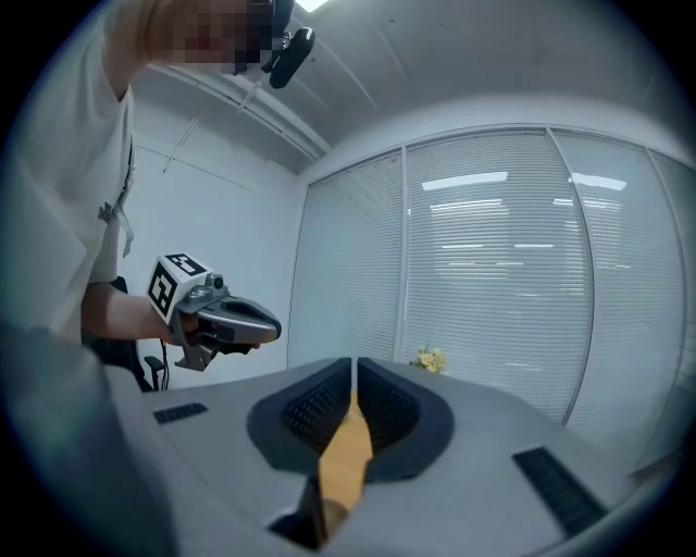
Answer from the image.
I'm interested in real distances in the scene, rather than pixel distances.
point-to-point distance pixel (360, 271)–pixel (349, 305) - 25.4 cm.
pixel (387, 200) → pixel (315, 246) length - 72.8 cm.
depth reading for pixel (360, 271) - 114.0 cm.
